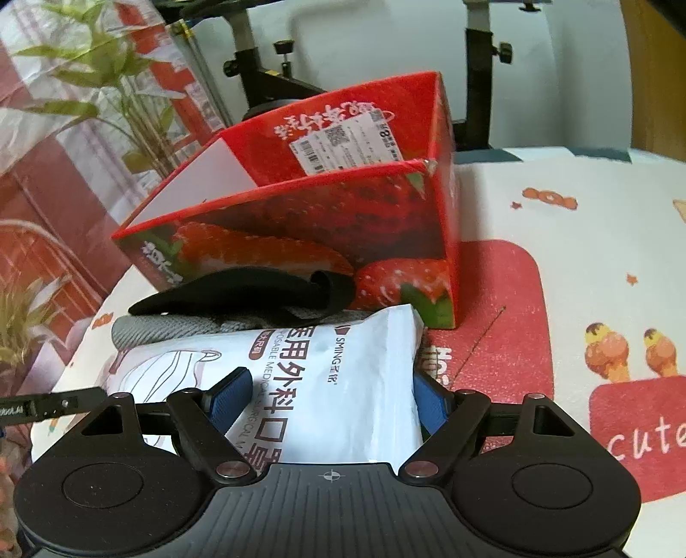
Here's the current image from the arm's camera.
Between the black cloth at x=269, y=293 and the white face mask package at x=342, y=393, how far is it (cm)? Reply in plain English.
Best guess: 8.5 centimetres.
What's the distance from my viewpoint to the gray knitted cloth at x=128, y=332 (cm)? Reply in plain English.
I'd say 25.8 centimetres.
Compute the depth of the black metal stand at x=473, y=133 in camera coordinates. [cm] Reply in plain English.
63.9 centimetres from the camera.
